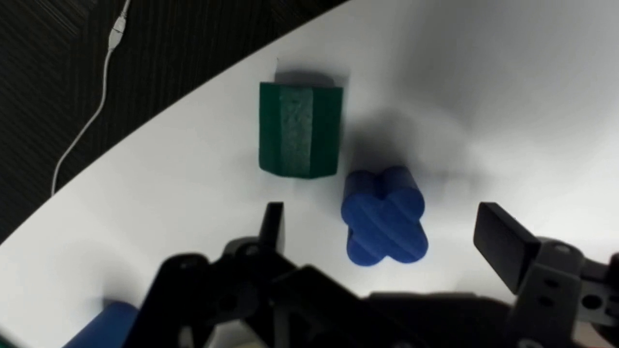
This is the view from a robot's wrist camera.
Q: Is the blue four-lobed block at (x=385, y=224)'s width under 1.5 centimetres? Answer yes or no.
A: No.
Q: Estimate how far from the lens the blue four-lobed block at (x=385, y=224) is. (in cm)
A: Approximately 16.0 centimetres.
